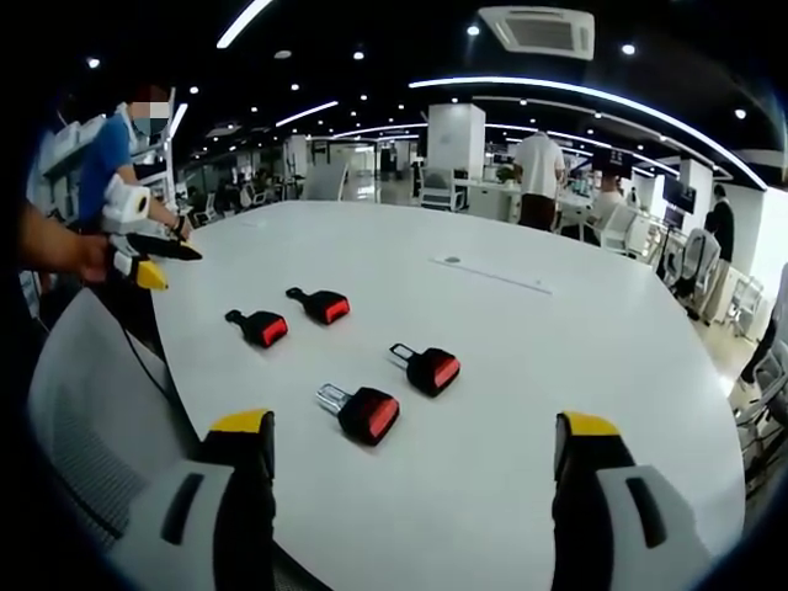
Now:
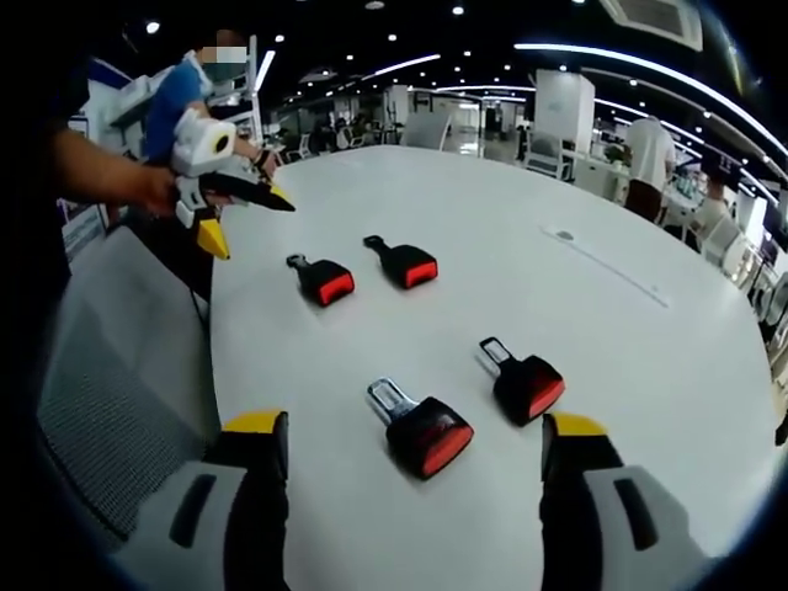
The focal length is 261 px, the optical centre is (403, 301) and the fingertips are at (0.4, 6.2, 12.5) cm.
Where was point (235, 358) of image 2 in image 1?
[201, 395]
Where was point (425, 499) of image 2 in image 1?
[379, 458]
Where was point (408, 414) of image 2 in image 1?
[349, 401]
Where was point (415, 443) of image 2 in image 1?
[360, 417]
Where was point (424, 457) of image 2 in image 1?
[369, 424]
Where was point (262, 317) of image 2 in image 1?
[217, 362]
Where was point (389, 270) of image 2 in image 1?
[312, 312]
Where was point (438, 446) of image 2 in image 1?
[375, 413]
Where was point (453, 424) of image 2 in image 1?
[384, 398]
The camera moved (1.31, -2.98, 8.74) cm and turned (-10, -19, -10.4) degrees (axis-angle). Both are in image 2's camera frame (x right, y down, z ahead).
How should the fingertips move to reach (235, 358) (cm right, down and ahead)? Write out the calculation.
Match in image 1: (201, 395)
Lens distortion: too large to triangulate
Depth by eye ≈ 24.0 cm
Right of the camera ≈ -18.6 cm
Down from the camera ≈ 6.4 cm
Offset = (right, down, depth) - fingertips = (-18.6, 6.4, 24.0) - (0.4, 6.2, 12.5) = (-19.0, 0.2, 11.5) cm
Between the fingers? no
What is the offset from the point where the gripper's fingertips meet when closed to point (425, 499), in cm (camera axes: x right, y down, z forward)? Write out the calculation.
Match in image 1: (379, 458)
Lens distortion: too large to triangulate
Depth by eye ≈ 14.3 cm
Right of the camera ≈ 1.5 cm
Down from the camera ≈ 13.8 cm
Offset = (right, down, depth) - fingertips = (1.5, 13.8, 14.3) - (0.4, 6.2, 12.5) = (1.1, 7.6, 1.8) cm
Between the fingers? no
